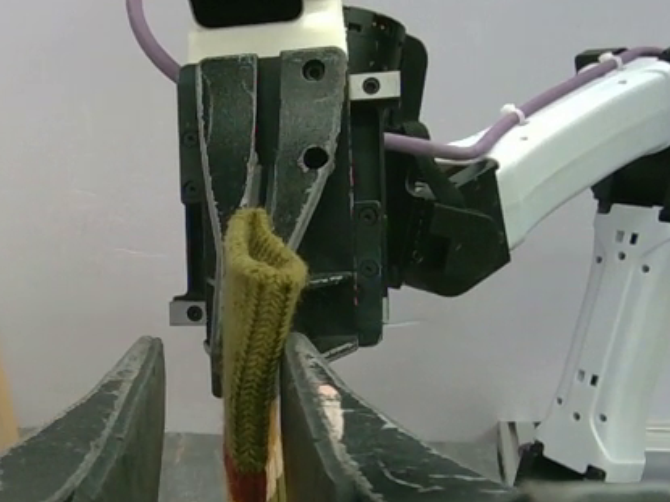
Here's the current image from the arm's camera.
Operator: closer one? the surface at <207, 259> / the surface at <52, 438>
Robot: surface at <52, 438>
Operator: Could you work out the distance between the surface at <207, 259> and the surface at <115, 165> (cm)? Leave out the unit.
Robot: 66.8
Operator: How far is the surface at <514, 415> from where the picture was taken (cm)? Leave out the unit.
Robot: 88.0
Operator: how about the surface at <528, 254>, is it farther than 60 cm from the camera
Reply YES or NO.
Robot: YES
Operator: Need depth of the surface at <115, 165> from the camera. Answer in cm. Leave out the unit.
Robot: 85.6
